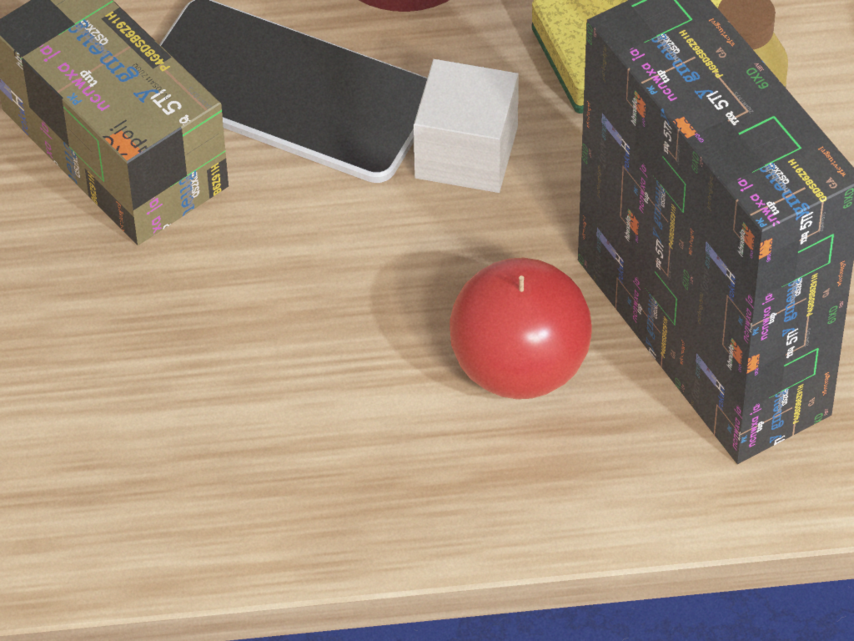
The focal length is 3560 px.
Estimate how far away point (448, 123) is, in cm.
190.9
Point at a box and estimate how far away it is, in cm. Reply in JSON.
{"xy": [715, 219], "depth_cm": 171.7}
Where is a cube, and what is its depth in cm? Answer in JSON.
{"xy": [465, 125], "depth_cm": 190.7}
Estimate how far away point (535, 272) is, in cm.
182.6
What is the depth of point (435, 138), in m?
1.914
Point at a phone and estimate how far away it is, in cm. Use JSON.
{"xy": [299, 89], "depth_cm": 197.4}
